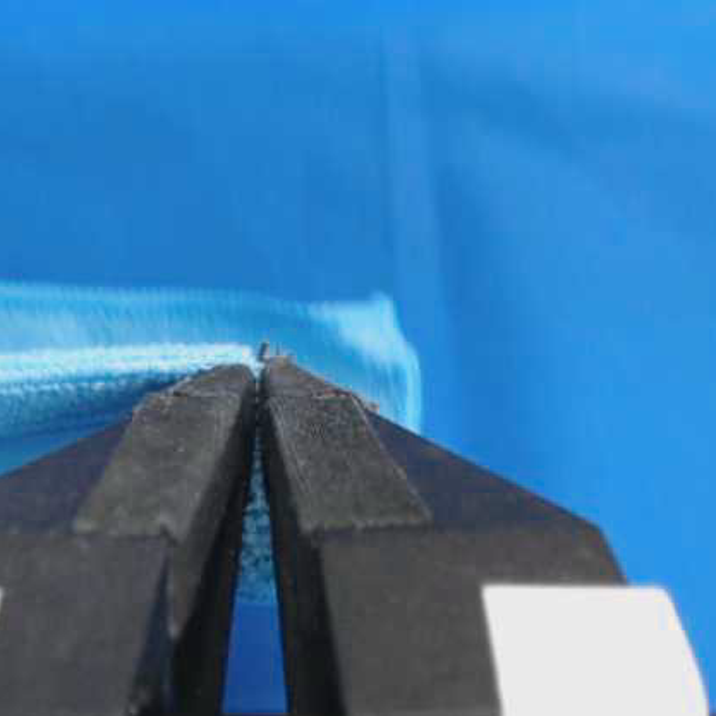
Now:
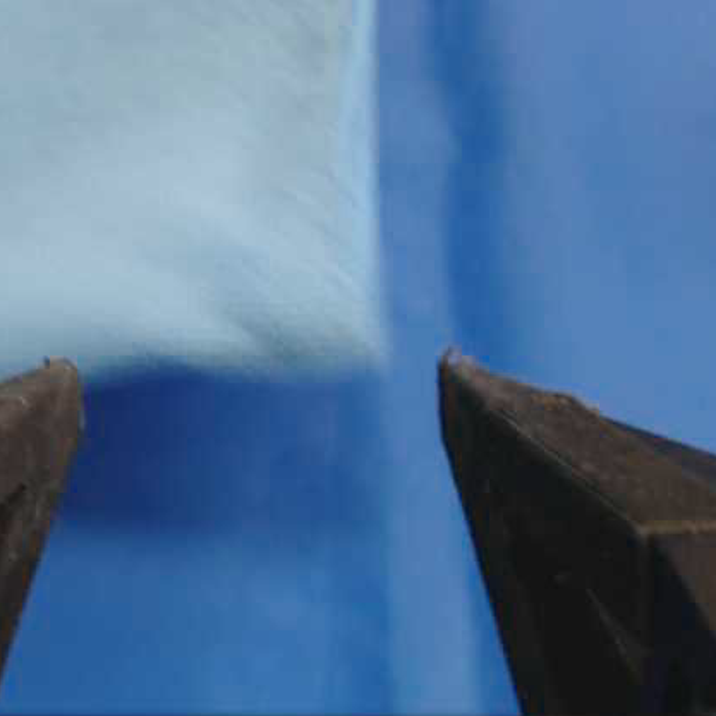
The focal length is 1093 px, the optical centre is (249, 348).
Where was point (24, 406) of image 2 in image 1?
on the gripper
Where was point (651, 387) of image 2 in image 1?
out of view
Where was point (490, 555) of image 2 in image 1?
on the gripper
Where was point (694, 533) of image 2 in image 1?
on the gripper
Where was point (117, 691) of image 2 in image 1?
out of view
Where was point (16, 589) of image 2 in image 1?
on the gripper
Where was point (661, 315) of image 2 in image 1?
out of view
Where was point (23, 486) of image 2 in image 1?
on the gripper
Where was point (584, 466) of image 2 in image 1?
on the gripper
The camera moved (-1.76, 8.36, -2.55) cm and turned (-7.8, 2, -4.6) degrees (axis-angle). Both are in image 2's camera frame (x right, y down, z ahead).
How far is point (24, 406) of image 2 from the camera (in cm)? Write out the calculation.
In image 1: it moves with the camera, so can't triangulate
Depth by eye ≈ 13.7 cm
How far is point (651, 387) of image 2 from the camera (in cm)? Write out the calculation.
In image 1: out of view, so can't triangulate
Depth by eye ≈ 22.6 cm
